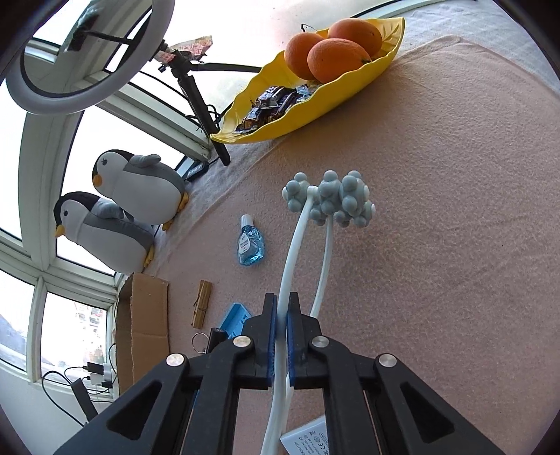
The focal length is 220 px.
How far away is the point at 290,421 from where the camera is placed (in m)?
0.13

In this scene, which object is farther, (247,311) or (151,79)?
(151,79)

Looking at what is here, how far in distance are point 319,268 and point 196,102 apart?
283 millimetres

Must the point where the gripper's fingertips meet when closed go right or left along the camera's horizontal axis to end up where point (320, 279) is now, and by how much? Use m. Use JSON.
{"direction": "right", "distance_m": 0.027}

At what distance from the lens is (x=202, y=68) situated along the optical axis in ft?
0.75

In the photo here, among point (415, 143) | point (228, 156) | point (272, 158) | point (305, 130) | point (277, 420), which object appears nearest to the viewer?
point (277, 420)

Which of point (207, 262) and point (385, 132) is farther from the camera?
point (207, 262)

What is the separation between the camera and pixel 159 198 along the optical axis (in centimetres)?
35.7

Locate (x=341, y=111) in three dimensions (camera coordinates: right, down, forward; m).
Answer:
(0.067, -0.146, 0.201)

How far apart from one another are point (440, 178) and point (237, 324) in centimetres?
21.2

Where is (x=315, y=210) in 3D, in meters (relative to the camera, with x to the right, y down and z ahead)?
(0.022, -0.021, 0.135)

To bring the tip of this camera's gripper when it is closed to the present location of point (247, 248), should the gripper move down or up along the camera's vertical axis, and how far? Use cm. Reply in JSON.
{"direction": "up", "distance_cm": 3.2}

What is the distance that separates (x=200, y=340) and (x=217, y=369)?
7.82 inches

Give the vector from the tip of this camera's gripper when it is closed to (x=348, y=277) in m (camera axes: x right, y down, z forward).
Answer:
(0.046, -0.013, 0.017)

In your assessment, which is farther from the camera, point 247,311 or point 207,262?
point 207,262

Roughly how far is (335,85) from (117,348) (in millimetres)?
541

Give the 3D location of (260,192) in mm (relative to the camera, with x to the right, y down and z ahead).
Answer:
(-24, -58, 241)

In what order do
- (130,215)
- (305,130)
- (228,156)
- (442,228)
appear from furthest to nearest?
(130,215) > (228,156) > (305,130) > (442,228)

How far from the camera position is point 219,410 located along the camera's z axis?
4.5 centimetres

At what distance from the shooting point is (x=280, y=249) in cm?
19.6

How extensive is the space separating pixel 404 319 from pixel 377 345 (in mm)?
24

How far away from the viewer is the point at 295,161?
22.0cm

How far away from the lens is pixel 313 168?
0.20m

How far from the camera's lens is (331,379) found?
0.193 ft

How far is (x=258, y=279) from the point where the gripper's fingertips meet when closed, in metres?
0.07

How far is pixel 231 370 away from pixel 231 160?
323mm

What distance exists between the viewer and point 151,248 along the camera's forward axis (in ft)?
1.46
